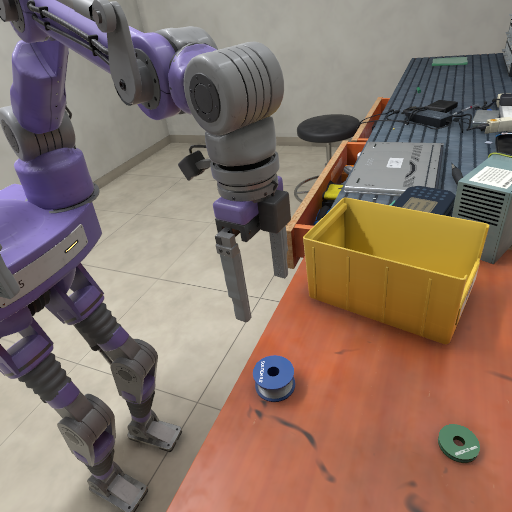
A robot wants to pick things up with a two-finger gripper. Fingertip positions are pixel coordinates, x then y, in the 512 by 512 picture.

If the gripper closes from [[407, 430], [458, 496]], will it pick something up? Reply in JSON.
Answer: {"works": false, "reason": "misses"}

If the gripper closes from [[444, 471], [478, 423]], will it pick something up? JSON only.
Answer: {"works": true}

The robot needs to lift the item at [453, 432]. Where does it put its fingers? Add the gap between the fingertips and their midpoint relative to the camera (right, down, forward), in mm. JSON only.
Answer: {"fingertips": [[424, 449], [491, 438]], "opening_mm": 79, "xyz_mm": [230, 214, 453]}

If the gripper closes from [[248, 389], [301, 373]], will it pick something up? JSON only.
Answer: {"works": true}

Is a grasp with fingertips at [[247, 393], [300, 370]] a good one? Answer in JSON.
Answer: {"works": true}

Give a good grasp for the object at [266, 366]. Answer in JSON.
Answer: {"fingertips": [[247, 385], [302, 377]]}

